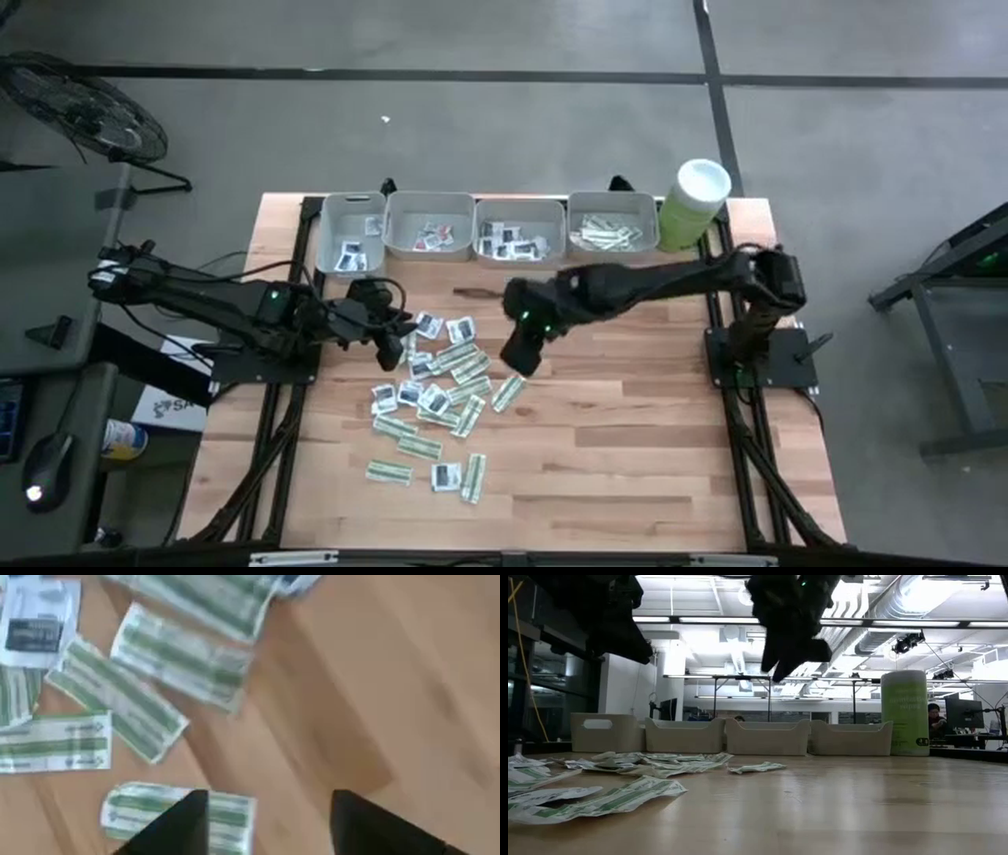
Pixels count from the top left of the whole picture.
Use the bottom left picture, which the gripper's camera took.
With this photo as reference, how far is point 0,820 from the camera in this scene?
0.848ft

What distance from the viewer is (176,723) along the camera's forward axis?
244mm

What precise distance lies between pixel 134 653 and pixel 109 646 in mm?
17

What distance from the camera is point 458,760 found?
8.60 inches

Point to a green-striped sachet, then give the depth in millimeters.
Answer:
[230, 827], 234 millimeters

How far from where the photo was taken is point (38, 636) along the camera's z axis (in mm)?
263

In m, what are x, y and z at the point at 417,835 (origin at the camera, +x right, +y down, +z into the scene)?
(0.030, 0.022, 0.079)

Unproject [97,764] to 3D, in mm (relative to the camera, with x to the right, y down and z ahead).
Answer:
(-89, 29, 250)

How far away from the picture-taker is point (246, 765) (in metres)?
0.236

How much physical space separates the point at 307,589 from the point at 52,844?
207 millimetres

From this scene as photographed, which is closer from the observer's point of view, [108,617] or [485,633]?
[485,633]

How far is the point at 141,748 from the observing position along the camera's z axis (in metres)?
0.246

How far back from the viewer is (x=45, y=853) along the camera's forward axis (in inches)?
9.91

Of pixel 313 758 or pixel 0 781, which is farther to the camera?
pixel 0 781

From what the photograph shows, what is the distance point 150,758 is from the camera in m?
0.244

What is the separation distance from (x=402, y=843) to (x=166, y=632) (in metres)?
0.202
